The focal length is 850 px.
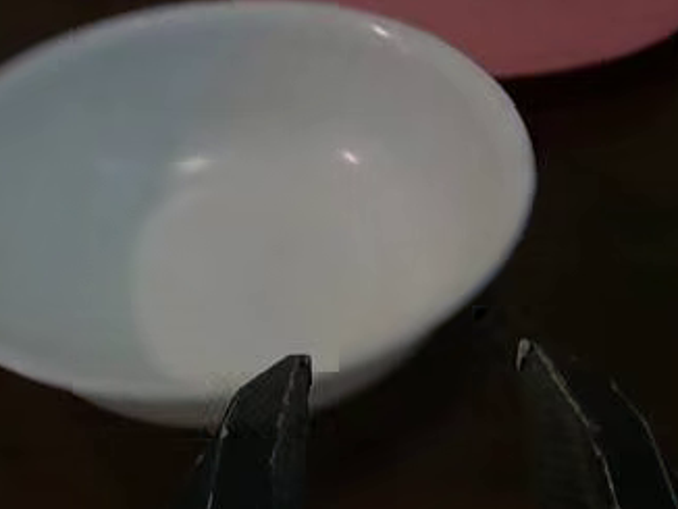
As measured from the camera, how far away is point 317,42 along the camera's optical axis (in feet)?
0.865

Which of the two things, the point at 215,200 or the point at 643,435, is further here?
the point at 215,200

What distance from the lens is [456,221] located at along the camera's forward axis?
0.231 metres

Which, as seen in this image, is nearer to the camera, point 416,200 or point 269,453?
point 269,453

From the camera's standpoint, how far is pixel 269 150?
0.890ft

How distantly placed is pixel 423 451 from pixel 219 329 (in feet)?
0.217

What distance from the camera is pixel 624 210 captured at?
262mm

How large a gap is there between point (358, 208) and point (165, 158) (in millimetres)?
62

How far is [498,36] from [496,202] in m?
0.134

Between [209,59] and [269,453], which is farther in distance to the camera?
[209,59]

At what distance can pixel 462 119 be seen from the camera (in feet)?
0.787

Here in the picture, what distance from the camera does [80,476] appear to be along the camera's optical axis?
21.4cm

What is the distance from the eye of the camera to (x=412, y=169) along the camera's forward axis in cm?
25.1

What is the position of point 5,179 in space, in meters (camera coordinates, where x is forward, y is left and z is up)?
(0.231, 0.090, 0.020)

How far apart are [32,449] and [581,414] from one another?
0.567 ft

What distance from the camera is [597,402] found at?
0.286ft

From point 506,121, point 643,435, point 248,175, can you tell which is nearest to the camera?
point 643,435

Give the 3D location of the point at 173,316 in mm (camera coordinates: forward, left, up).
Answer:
(240, 46, -18)

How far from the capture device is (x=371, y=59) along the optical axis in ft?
0.848

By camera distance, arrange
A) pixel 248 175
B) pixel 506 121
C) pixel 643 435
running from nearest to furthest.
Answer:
pixel 643 435 < pixel 506 121 < pixel 248 175

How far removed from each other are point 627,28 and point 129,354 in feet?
0.728

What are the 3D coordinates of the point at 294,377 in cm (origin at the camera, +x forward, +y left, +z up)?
(9.7, 0.5, -1.4)

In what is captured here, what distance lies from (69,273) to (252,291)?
5.1cm
